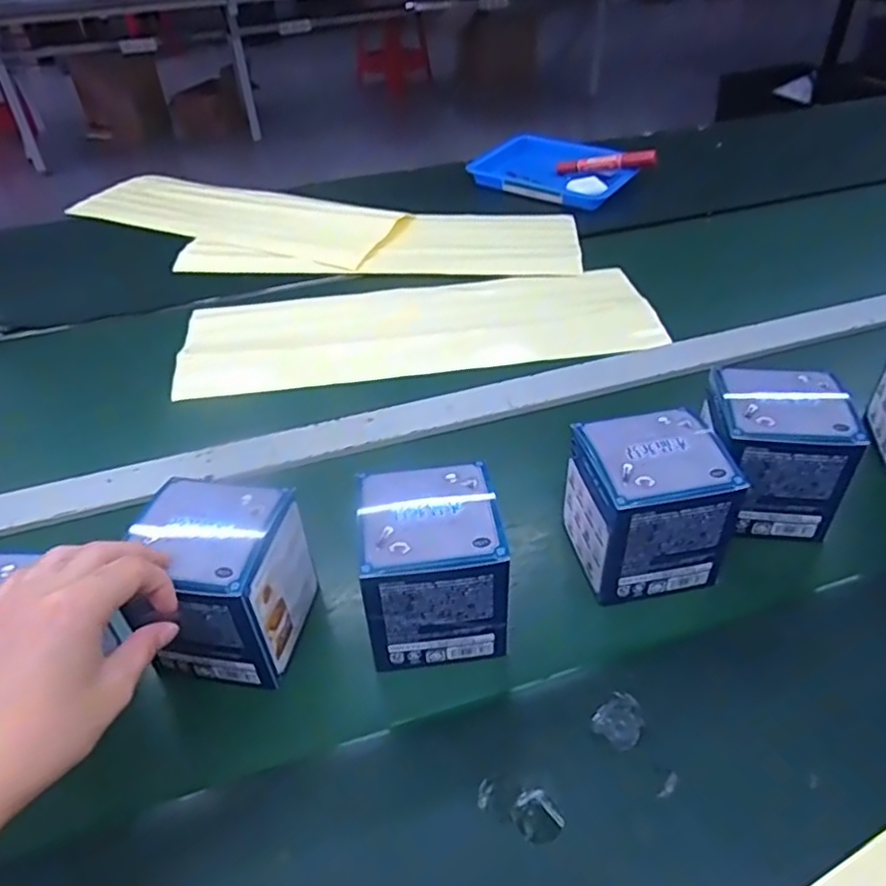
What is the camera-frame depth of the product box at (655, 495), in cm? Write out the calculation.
Opposite edges: (658, 411), (657, 596)
Actual size across the line of sight ≈ 12.1 cm
Apparent size = √((658 − 657)² + (596 − 411)²) = 185 px
Focal length ≈ 660 px
Distance = focal length × actual size / apparent size = 660 × 12.1 / 185 = 43.2 cm
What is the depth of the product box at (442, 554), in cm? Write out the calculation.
Opposite edges: (430, 468), (430, 665)
Actual size across the line of sight ≈ 11.9 cm
Apparent size = 665 − 468 = 197 px
Distance = focal length × actual size / apparent size = 660 × 11.9 / 197 = 39.9 cm
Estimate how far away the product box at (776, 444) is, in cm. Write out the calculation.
Opposite edges: (786, 370), (786, 539)
Actual size across the line of sight ≈ 11.8 cm
Apparent size = 539 − 370 = 169 px
Distance = focal length × actual size / apparent size = 660 × 11.8 / 169 = 46.1 cm
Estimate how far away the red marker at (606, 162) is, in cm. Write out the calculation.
Opposite edges: (556, 169), (657, 157)
Actual size across the line of sight ≈ 14.2 cm
Apparent size = √((657 − 556)² + (169 − 157)²) = 102 px
Distance = focal length × actual size / apparent size = 660 × 14.2 / 102 = 91.9 cm
